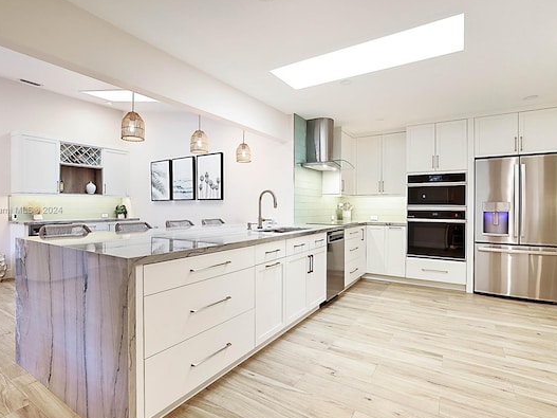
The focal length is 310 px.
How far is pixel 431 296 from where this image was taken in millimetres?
4102

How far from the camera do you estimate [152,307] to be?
4.83 ft

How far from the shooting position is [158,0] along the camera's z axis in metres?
1.93

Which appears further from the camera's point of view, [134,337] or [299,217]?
[299,217]

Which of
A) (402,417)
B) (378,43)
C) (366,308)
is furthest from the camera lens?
(366,308)

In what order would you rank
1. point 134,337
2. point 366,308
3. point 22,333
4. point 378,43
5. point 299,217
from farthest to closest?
point 299,217, point 366,308, point 378,43, point 22,333, point 134,337

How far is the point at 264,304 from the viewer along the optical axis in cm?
240

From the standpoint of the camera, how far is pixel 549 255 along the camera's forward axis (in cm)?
384

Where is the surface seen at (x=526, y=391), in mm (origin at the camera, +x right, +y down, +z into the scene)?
(1566, 1151, 2018)

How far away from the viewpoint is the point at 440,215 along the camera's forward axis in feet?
14.6

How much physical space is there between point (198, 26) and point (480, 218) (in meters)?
4.08

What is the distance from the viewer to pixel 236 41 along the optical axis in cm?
241

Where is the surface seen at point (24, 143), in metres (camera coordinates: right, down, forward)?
(-3.96, -1.02, 4.65)

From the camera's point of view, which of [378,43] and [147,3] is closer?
[147,3]

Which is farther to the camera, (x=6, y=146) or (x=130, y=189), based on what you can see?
(x=130, y=189)

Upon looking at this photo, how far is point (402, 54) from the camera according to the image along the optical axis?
9.32ft

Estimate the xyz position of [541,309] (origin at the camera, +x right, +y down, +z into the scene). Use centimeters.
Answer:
(300, 115, 367)

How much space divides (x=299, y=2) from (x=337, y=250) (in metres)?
2.67

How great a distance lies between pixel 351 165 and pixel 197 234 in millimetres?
3298

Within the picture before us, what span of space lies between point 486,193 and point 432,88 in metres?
1.71

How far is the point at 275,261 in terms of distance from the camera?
2532 millimetres

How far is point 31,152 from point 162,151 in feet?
6.79

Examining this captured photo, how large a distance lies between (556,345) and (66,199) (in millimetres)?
6939
